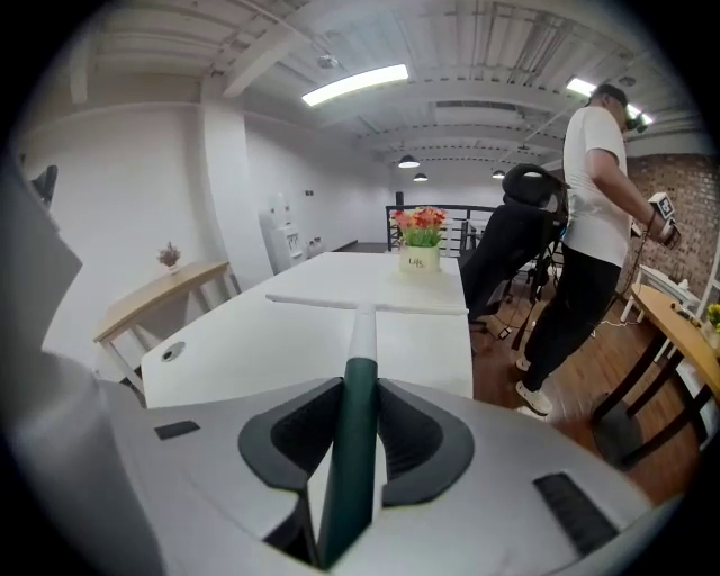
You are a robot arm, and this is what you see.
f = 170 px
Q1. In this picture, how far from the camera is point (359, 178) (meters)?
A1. 4.259 meters

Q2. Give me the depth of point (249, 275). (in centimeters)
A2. 186.0 centimeters

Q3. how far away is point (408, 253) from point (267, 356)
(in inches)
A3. 15.7 inches

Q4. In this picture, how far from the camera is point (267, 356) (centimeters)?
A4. 23.4 centimeters

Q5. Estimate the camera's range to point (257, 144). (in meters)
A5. 1.702 meters

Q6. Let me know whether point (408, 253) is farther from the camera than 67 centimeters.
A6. no

